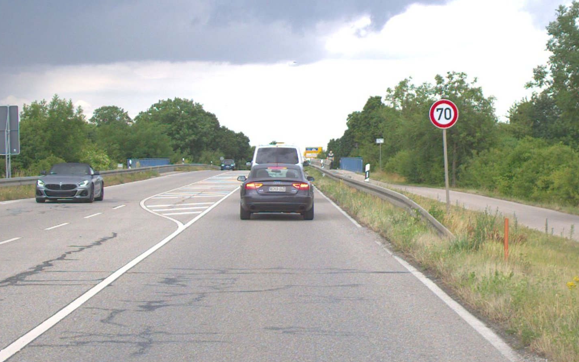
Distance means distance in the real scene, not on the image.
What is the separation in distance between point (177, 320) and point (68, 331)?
4.31ft

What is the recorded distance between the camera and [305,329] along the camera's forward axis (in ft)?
40.4

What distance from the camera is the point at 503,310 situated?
1295 cm

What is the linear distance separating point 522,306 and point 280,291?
3.65 meters

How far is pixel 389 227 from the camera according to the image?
28069 millimetres

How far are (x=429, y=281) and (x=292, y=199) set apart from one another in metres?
16.3

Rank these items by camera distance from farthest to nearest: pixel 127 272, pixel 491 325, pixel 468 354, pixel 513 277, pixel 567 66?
pixel 567 66 → pixel 127 272 → pixel 513 277 → pixel 491 325 → pixel 468 354

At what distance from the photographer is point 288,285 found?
16.4 metres

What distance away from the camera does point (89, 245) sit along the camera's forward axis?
23189 millimetres

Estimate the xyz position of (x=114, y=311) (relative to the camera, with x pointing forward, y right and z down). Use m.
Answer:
(13.61, -1.73, 1.28)

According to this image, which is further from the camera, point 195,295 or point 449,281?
point 449,281

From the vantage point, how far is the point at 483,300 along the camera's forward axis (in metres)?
14.1

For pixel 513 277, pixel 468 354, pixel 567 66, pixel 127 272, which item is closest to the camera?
pixel 468 354

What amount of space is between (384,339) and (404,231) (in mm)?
14108

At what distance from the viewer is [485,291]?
47.0 feet

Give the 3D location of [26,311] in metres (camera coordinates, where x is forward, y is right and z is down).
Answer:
(13.59, -2.59, 1.28)

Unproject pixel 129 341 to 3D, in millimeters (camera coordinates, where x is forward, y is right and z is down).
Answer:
(11468, -1331, 1322)

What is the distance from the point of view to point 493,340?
1174cm

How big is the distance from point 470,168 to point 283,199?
3954cm

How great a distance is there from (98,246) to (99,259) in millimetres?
3120

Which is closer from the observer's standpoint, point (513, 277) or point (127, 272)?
point (513, 277)

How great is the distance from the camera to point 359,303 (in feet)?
47.7

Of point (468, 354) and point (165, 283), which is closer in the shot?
point (468, 354)
